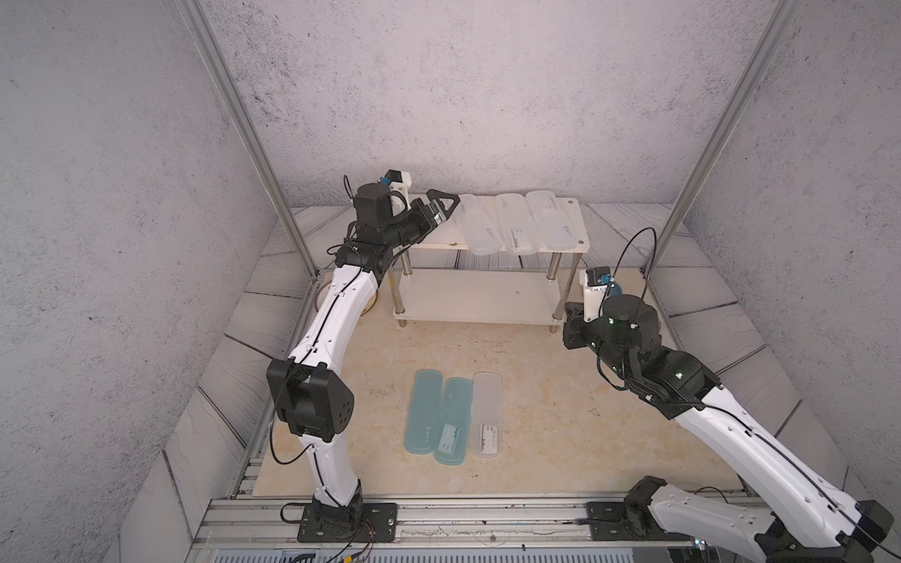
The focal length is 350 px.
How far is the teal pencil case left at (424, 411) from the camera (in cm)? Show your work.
Actual size: about 22.6 cm
Opposite edges: (418, 454), (430, 368)
Apparent size = sqrt((430 - 418)^2 + (454 - 368)^2) = 87 px
Distance from the camera = focal length * actual size / apparent size = 350 * 22.6 / 87 = 90.9 cm
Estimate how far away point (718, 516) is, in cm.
52.9
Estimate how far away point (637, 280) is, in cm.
121.6
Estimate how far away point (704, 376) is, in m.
0.470
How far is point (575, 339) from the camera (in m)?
0.620
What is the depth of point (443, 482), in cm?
80.8
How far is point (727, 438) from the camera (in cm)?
42.9
